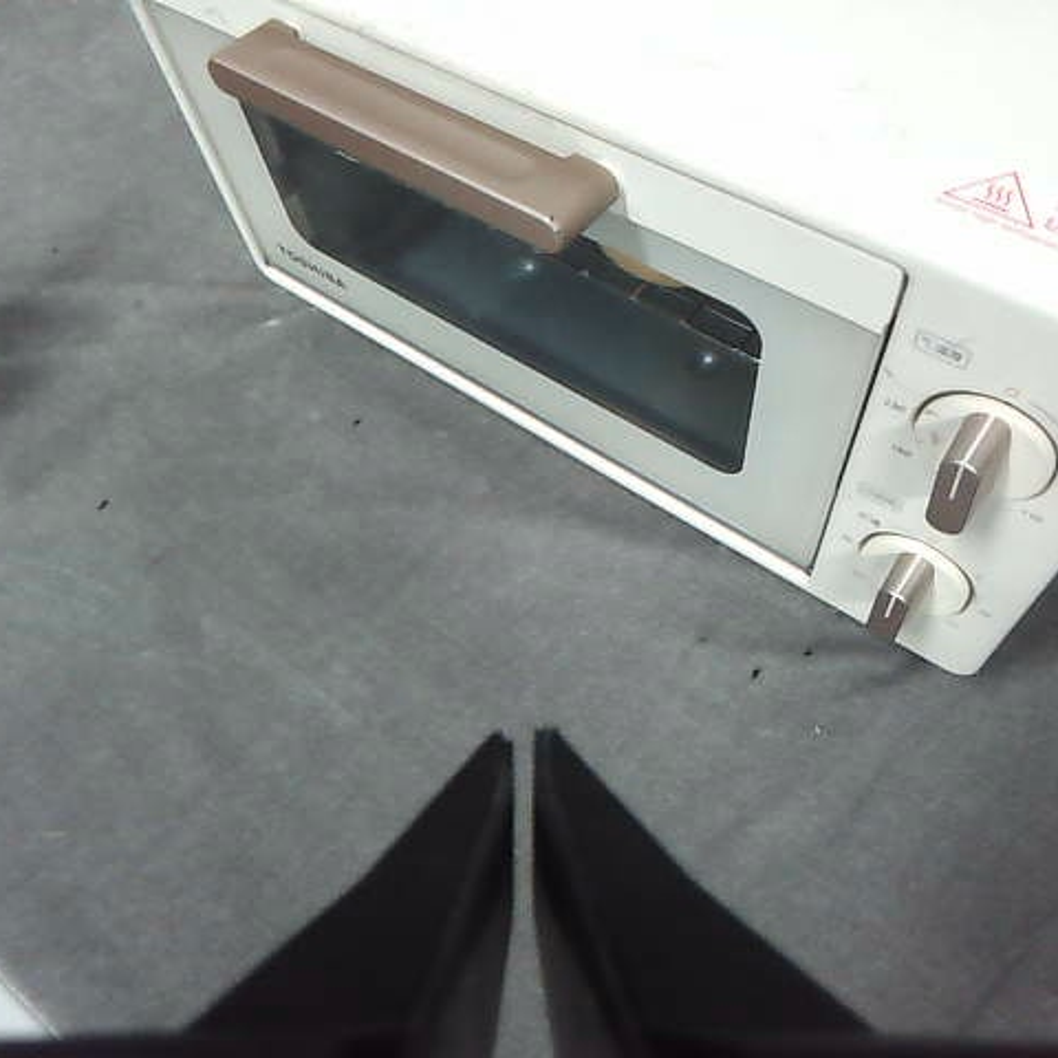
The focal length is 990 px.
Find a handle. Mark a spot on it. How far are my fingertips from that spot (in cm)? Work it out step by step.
Where the fingertips would meet: at (525, 764), depth ≈ 12.3 cm
Handle: at (541, 197), depth ≈ 26.3 cm
Forward = object depth - fingertip depth = 26.3 - 12.3 = 14.0 cm
Right of the fingertips ≈ 0.5 cm
Down from the fingertips ≈ -11.7 cm
Straight-line distance = sqrt(forward^2 + right^2 + down^2) = sqrt(14.0^2 + 0.5^2 + (-11.7)^2) = 18.3 cm
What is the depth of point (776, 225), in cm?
24.4
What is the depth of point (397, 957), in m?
0.07
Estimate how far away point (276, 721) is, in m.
0.40
